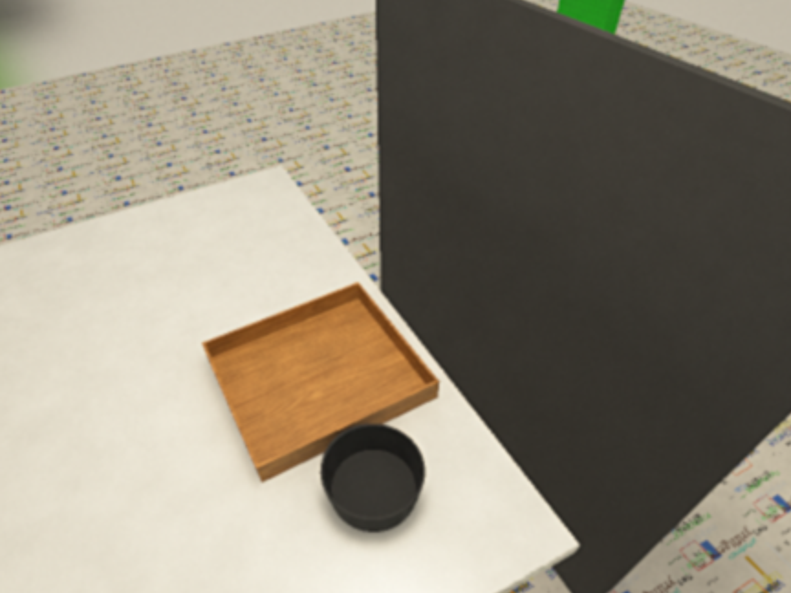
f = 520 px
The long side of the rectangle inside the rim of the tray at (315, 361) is 31.1 centimeters.
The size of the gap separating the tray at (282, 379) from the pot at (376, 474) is 1.8 centimeters.
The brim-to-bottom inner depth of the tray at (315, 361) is 4.1 centimeters.
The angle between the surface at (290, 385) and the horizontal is 0 degrees.
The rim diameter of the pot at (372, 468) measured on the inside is 14.1 centimeters.
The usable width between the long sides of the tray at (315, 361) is 27.5 centimeters.
